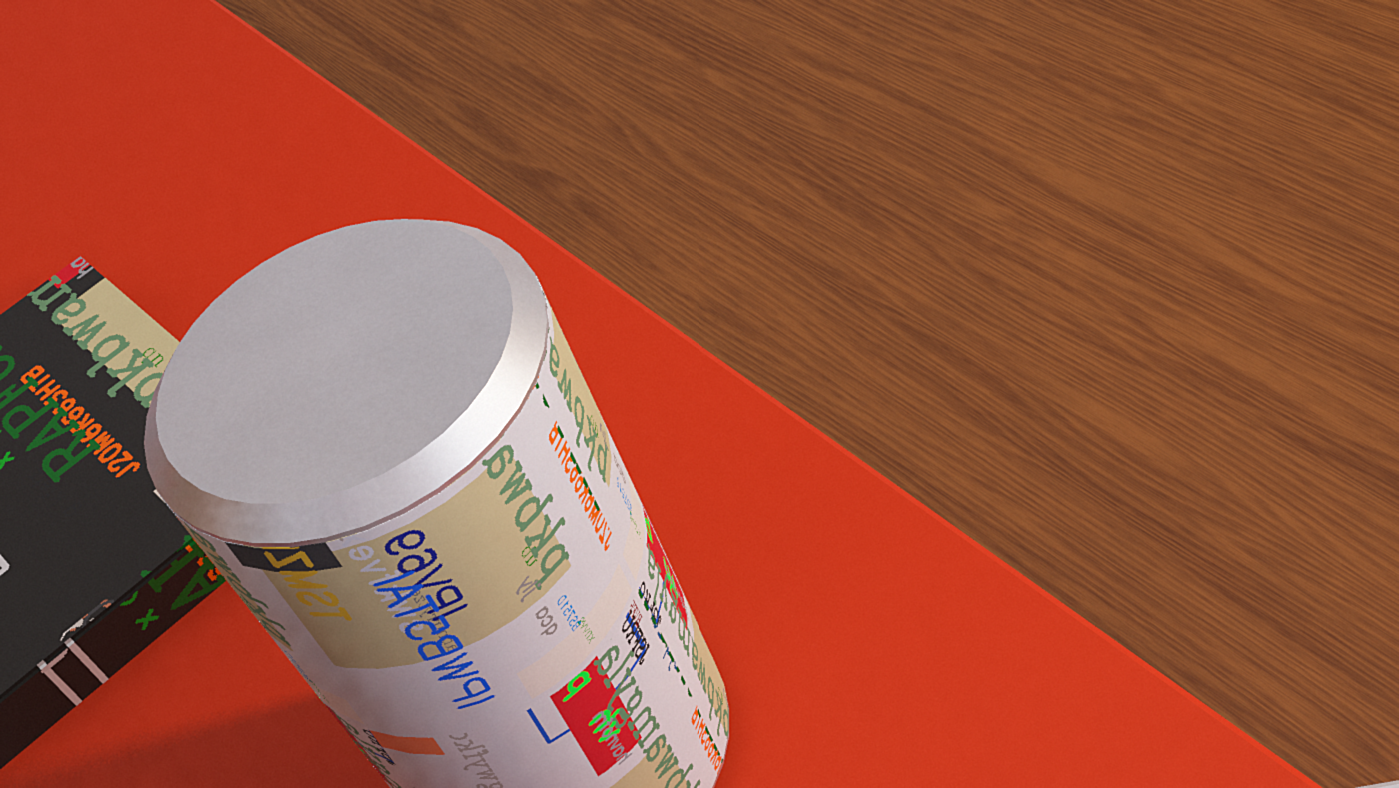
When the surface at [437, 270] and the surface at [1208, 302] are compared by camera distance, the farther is the surface at [1208, 302].
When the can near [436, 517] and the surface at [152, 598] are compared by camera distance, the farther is the surface at [152, 598].
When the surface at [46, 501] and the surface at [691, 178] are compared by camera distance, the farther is the surface at [691, 178].
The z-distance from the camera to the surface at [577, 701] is 0.289 m.
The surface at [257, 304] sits 0.277 m from the camera.
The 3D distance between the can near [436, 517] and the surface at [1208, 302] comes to 1.026 m.
